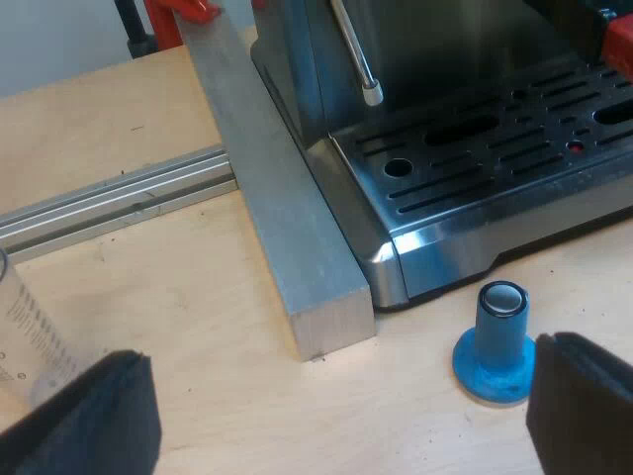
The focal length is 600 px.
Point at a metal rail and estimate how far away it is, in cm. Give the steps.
Position in the image: (109, 203)
Edge pixels: (106, 180), (122, 227)
Span in pixels = √((122 − 106)² + (227 − 180)²) = 50 px
Actual span ≈ 4.2 cm
Depth = focal length × actual span ÷ span in pixels = 600 × 4.2 ÷ 50 = 50.4 cm
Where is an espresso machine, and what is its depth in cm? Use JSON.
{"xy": [396, 247], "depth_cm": 36.2}
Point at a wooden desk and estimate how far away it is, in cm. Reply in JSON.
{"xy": [198, 327], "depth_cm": 41.1}
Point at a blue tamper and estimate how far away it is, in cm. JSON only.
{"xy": [497, 346], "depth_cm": 31.7}
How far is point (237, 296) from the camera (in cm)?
42.4
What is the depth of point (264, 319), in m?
0.407
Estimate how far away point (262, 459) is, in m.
0.340
